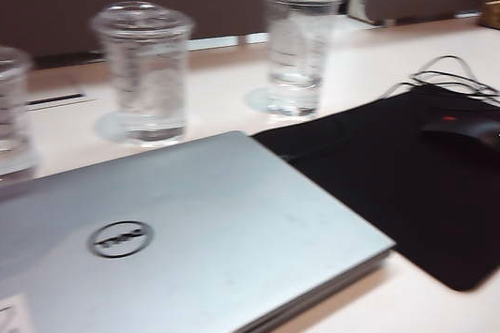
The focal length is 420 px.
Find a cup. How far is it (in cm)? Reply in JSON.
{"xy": [144, 35], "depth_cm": 38.9}
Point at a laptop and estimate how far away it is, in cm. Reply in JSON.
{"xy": [149, 260], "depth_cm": 28.5}
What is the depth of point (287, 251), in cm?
30.0
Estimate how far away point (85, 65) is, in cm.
65.4
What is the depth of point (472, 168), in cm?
45.5
